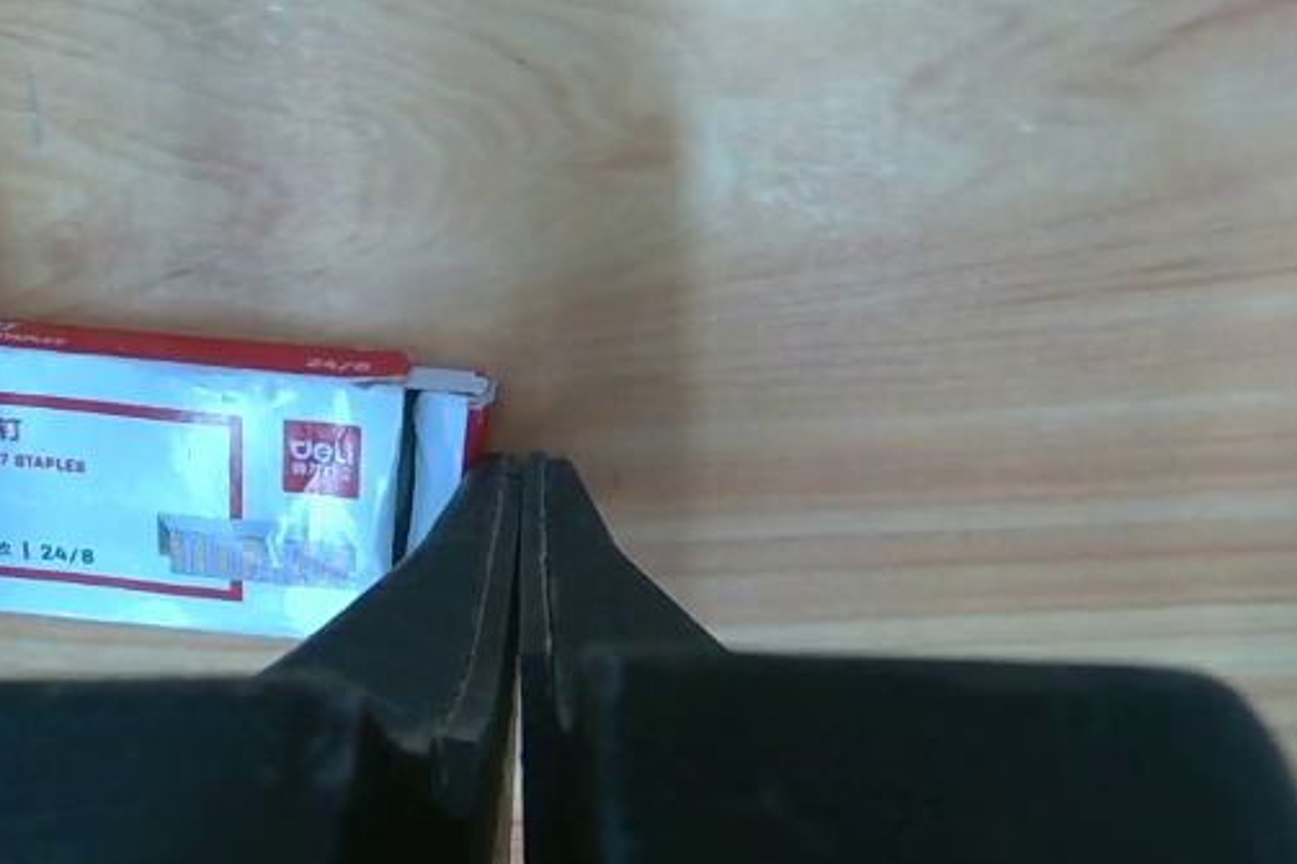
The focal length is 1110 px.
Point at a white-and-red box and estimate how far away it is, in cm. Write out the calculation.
Pixel: (171, 481)
Opposite edges: (162, 626), (189, 335)
Size in pixels = √((189 - 162)² + (626 - 335)²) = 292 px
Physical size ≈ 4.0 cm
Depth = focal length × physical size / size in pixels = 1110 × 4.0 / 292 = 15.2 cm
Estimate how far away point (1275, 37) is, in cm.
12.7
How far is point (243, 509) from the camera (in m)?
0.144
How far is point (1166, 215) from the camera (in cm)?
13.5
